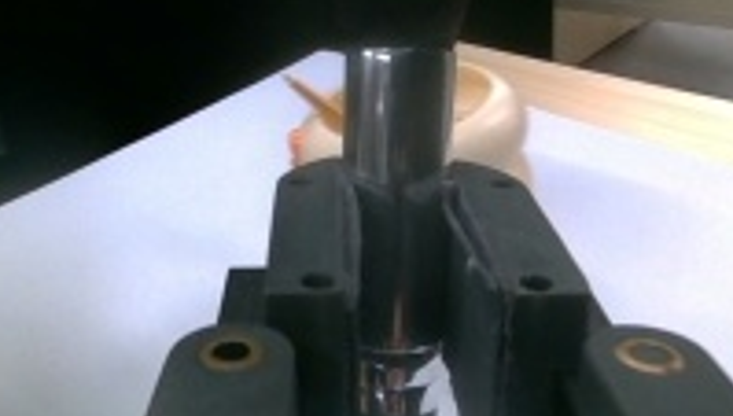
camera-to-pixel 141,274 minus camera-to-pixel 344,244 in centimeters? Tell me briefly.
About 38.3 cm further away.
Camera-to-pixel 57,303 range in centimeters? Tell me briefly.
Looks like 45.3 cm.
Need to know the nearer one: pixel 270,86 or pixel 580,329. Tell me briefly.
Pixel 580,329, it seems.
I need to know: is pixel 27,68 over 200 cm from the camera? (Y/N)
N.
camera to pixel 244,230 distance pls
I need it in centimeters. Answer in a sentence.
I'd say 48.0 cm.
